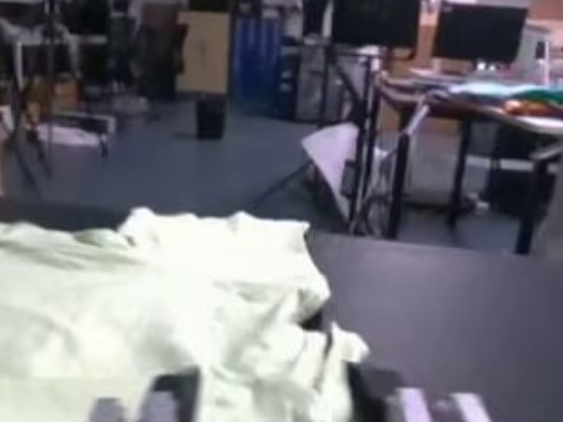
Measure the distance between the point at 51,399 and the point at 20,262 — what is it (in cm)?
18.9

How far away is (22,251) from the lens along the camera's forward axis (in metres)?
0.448

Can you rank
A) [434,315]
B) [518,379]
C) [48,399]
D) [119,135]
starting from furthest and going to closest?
[119,135], [434,315], [518,379], [48,399]

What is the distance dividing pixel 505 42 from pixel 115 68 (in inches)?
153.28

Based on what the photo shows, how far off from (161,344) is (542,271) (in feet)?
1.091

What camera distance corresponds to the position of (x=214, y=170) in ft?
13.612

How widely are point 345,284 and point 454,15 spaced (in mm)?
3635

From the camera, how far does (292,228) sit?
0.536m

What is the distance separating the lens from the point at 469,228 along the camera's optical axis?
3.242m

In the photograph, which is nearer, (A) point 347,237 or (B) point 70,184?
(A) point 347,237

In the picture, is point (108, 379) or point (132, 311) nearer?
point (108, 379)

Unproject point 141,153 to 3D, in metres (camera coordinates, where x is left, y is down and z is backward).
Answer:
(1.053, -0.426, -4.464)

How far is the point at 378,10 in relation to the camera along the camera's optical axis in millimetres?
2063

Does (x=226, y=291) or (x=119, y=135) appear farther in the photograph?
(x=119, y=135)

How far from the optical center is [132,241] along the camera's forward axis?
487mm

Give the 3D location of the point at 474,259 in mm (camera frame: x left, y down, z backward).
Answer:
(-163, 41, -517)

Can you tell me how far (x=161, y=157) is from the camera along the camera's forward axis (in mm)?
4391

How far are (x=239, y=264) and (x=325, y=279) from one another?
2.63 inches

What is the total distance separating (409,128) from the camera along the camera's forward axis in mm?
2029

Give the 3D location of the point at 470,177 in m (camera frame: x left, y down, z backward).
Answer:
(-1.211, -0.212, -3.945)

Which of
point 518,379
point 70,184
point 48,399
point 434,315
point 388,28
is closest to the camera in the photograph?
point 48,399

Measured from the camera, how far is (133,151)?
4512mm

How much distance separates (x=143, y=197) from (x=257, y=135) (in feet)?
7.103
